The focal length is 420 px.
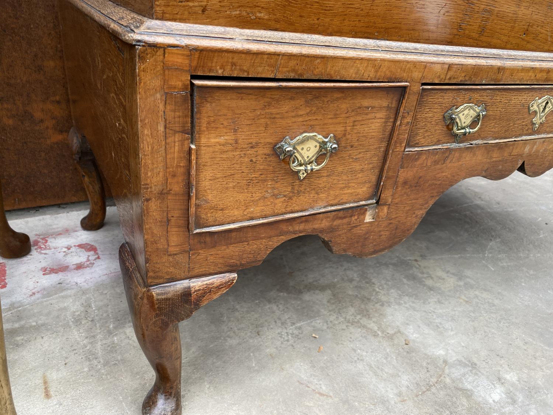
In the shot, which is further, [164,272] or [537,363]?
[537,363]

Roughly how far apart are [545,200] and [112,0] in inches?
90.0

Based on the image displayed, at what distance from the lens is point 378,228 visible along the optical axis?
1006 millimetres

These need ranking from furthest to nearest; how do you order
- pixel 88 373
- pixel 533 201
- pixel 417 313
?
pixel 533 201 → pixel 417 313 → pixel 88 373

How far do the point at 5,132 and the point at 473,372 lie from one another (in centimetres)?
167

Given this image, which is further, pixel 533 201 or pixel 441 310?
pixel 533 201

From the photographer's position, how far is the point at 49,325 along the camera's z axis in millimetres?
1154

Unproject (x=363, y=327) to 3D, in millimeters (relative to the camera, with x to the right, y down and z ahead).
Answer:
(262, 363, 1261)

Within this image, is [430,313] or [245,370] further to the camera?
[430,313]

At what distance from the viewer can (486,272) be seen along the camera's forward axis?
159 centimetres

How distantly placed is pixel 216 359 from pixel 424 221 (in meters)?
1.23

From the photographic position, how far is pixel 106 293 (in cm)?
129

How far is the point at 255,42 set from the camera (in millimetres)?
643

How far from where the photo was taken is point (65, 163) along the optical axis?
159 centimetres

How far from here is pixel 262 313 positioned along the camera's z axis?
1275 mm

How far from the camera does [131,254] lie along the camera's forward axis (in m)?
0.85

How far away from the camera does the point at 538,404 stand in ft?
3.53

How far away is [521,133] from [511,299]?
2.09ft

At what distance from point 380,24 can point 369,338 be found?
85 centimetres

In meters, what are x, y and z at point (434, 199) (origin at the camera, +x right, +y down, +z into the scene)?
(0.40, -0.02, 1.06)

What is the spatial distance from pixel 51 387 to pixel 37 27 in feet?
3.59

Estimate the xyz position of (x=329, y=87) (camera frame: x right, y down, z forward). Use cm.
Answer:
(9, -21, 74)

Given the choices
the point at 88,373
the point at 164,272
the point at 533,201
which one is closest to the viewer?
the point at 164,272
